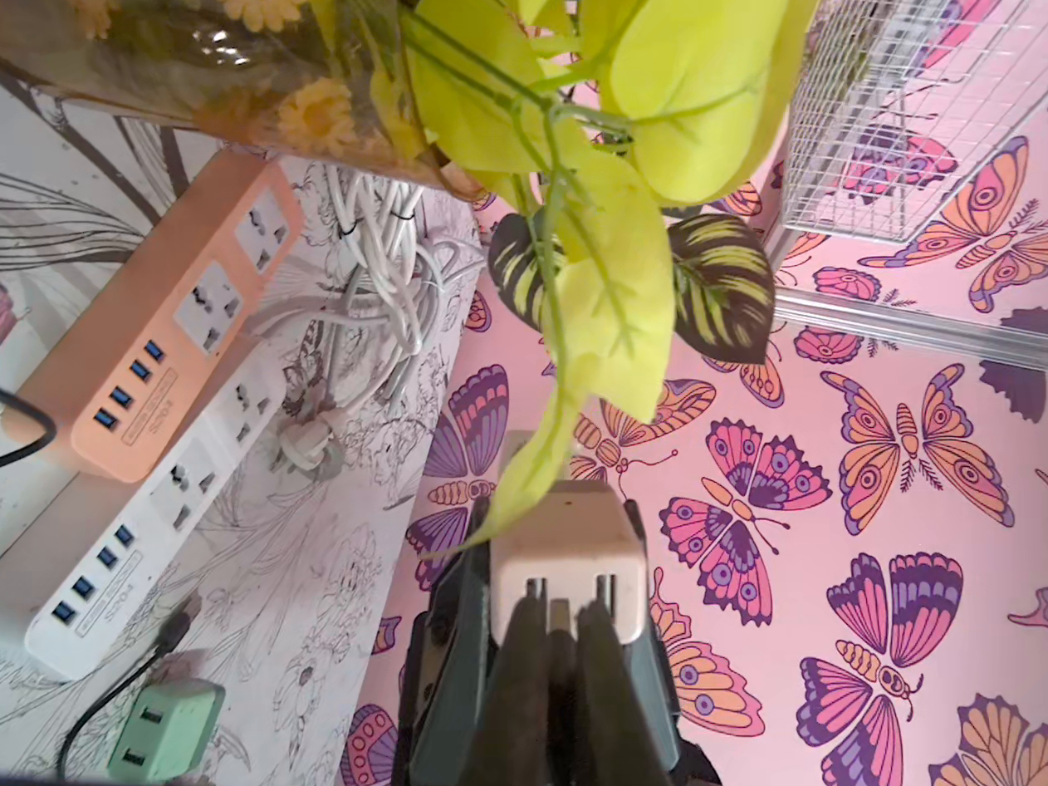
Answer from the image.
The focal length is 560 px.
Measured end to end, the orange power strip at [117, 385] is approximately 0.158 m.
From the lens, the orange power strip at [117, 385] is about 0.229 m away.
